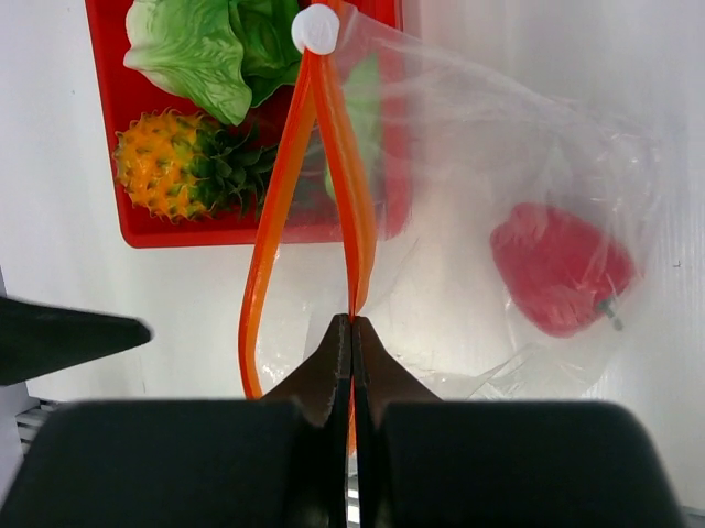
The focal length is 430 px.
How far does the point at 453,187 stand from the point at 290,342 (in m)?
0.211

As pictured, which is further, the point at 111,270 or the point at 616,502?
the point at 111,270

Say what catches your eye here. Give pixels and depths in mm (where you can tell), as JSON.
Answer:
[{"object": "leafy green lettuce", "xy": [186, 50], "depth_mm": 332}, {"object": "thin orange-red zipper strip", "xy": [360, 264]}]

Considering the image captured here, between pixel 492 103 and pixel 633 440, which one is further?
pixel 492 103

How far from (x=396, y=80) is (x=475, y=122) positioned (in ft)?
0.237

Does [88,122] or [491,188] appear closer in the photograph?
[491,188]

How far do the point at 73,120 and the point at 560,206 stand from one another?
22.49 inches

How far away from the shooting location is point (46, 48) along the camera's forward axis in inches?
21.10

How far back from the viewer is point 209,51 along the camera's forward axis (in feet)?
1.060

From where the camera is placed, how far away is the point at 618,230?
0.313m

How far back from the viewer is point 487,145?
1.117ft

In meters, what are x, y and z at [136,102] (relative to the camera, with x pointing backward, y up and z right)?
(-0.419, 0.163, -0.216)

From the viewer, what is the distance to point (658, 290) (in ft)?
1.015

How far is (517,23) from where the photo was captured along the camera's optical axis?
31.8 cm

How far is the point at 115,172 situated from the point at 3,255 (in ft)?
1.327

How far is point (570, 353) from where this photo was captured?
0.342m

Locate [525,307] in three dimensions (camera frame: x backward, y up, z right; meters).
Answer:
(-0.344, -0.031, 0.135)

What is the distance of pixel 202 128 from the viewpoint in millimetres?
369
